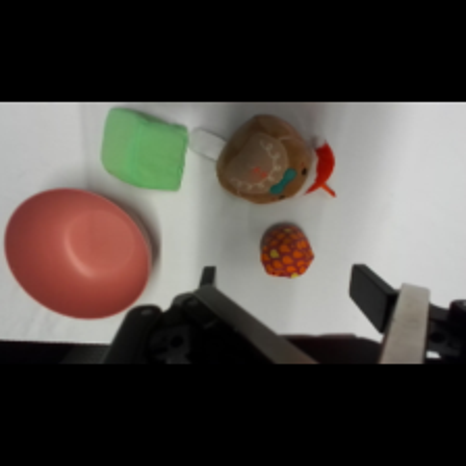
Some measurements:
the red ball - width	6.4 cm
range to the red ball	31.6 cm
